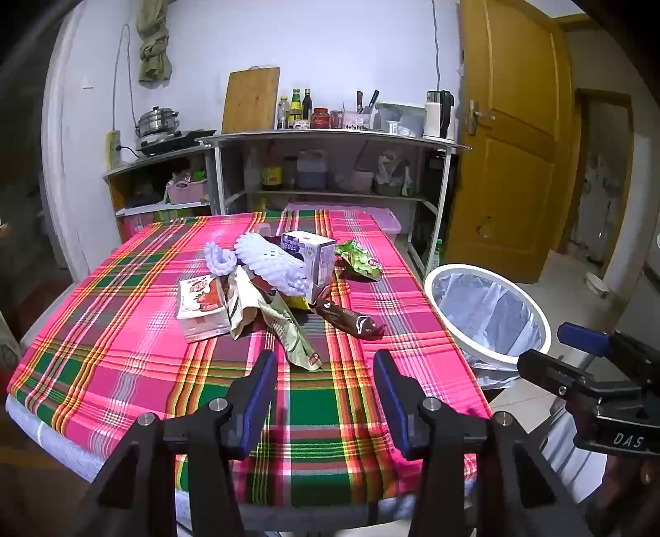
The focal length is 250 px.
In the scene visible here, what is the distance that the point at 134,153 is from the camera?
3.359 feet

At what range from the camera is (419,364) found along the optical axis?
0.717 ft

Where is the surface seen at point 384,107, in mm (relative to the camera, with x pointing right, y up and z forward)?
(276, 878, 978)

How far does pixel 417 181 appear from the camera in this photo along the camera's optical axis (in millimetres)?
1286

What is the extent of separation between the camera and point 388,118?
1.007m

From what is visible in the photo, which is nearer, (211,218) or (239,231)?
(239,231)

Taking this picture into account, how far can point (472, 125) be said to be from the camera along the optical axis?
2.866 feet

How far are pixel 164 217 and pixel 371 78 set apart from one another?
1.370 metres

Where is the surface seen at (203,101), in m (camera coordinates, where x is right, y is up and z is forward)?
(-0.758, 1.152, 1.103)

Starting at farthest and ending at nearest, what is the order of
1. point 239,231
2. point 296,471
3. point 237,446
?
point 239,231
point 296,471
point 237,446

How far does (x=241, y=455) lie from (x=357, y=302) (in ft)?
0.801

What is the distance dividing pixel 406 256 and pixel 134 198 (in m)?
1.676

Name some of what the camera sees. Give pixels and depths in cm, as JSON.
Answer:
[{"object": "purple carton", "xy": [312, 256], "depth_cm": 26.3}, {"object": "beige wrapper", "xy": [285, 330], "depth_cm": 22.3}, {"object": "yellow door", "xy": [507, 136], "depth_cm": 86.3}, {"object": "green wrapper", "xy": [361, 257], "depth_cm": 33.2}, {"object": "bin", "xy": [488, 310], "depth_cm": 43.8}, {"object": "red-and-white carton", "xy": [202, 308], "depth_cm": 22.9}]

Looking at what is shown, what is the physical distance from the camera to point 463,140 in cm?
94.5

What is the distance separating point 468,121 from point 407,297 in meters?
1.134

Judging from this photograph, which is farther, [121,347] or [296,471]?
[121,347]

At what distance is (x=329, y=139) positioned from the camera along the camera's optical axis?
1.239 m

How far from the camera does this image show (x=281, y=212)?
1.876 ft
